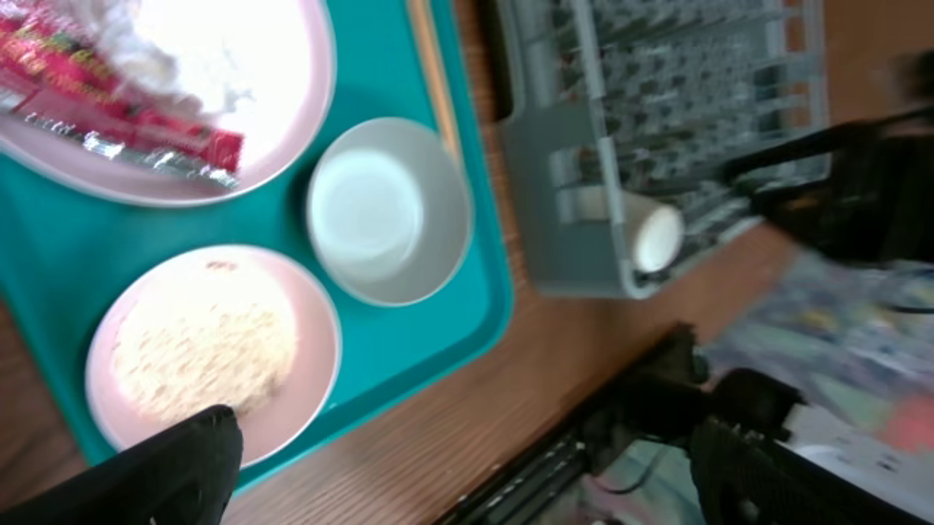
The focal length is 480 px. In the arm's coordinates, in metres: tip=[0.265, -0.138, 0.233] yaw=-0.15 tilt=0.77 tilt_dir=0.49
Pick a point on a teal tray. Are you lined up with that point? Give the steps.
Teal tray: at (82, 242)
Where the gripper would land if it went straight down: (228, 310)
Gap right in the image ≈ -0.067 m
Gap up in the image ≈ 0.039 m
Image right, in the arm's axes = (cos(yaw), sin(yaw)) = (cos(-0.15), sin(-0.15)) = (0.989, -0.149)
Image up, in the arm's axes = (-sin(yaw), cos(yaw)) = (0.149, 0.989)
Move = gap right × image right + gap up × image up = -0.067 × (0.989, -0.149) + 0.039 × (0.149, 0.989) = (-0.060, 0.049) m
New position = tip + move = (0.265, -0.138) + (-0.060, 0.049) = (0.205, -0.089) m
Length of the move = √((-0.060)² + 0.049²) = 0.077 m
Lined up (within 0.02 m)? 0.077 ≥ 0.02, so no
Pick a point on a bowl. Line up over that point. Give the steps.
Bowl: at (390, 199)
Where the gripper would land if it went straight down: (228, 310)
Gap right in the image ≈ 0.112 m
Gap up in the image ≈ 0.074 m
Image right, in the arm's axes = (cos(yaw), sin(yaw)) = (cos(-0.15), sin(-0.15)) = (0.989, -0.149)
Image up, in the arm's axes = (-sin(yaw), cos(yaw)) = (0.149, 0.989)
Move = gap right × image right + gap up × image up = 0.112 × (0.989, -0.149) + 0.074 × (0.149, 0.989) = (0.122, 0.056) m
New position = tip + move = (0.265, -0.138) + (0.122, 0.056) = (0.387, -0.082) m
Length of the move = √(0.122² + 0.056²) = 0.134 m
Lined up before the move (within 0.02 m)? 0.134 ≥ 0.02, so no
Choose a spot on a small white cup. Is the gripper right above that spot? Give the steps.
Small white cup: at (653, 225)
Where the gripper would land if it went straight down: (228, 310)
Gap right in the image ≈ 0.300 m
Gap up in the image ≈ 0.058 m
Image right, in the arm's axes = (cos(yaw), sin(yaw)) = (cos(-0.15), sin(-0.15)) = (0.989, -0.149)
Image up, in the arm's axes = (-sin(yaw), cos(yaw)) = (0.149, 0.989)
Move = gap right × image right + gap up × image up = 0.300 × (0.989, -0.149) + 0.058 × (0.149, 0.989) = (0.305, 0.013) m
New position = tip + move = (0.265, -0.138) + (0.305, 0.013) = (0.570, -0.125) m
Length of the move = √(0.305² + 0.013²) = 0.305 m
Lined up (within 0.02 m)? 0.305 ≥ 0.02, so no
